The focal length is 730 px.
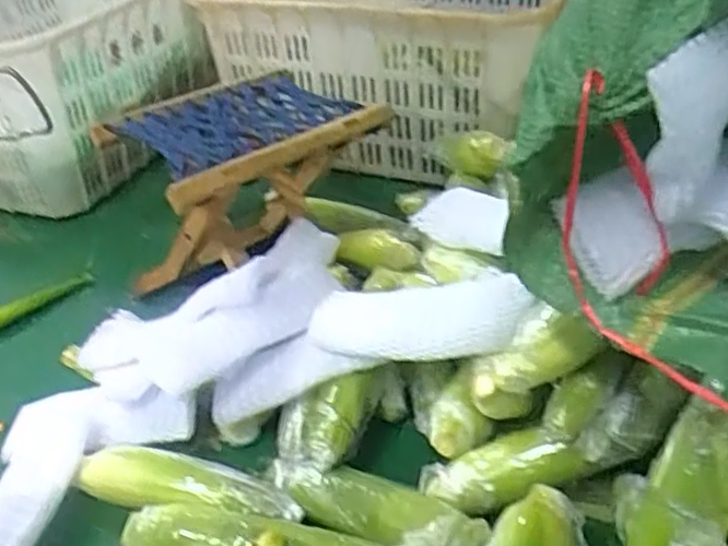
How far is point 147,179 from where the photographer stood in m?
1.19

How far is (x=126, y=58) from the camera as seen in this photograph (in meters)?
1.09

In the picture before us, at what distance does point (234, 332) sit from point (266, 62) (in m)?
0.51

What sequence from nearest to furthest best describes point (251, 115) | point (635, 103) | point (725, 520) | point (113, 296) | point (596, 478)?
point (635, 103), point (725, 520), point (596, 478), point (251, 115), point (113, 296)

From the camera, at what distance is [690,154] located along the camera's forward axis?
368mm

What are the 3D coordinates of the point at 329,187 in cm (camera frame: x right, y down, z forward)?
(-5.6, -13.8, 117.6)

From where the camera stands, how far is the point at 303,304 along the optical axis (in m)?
0.71

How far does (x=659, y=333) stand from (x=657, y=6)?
184 mm

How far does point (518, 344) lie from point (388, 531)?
7.49 inches

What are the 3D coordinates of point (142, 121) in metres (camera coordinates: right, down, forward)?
(-0.249, -0.171, 0.821)

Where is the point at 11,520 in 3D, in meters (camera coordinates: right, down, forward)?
(-0.314, 0.220, 0.649)

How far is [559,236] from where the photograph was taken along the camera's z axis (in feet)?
1.50

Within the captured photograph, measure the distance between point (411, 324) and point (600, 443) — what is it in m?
0.18

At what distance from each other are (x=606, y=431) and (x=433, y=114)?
591 mm

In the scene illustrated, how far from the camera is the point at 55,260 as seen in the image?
1035 mm

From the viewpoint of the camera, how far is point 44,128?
982mm

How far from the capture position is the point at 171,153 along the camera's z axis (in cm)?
75.9

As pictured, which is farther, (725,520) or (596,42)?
(725,520)

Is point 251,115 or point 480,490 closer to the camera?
point 480,490

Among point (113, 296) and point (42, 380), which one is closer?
point (42, 380)

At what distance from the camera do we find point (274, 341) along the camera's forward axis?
70.5cm

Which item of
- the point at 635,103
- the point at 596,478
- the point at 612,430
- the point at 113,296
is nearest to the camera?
the point at 635,103

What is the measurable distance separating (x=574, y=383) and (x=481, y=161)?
384mm
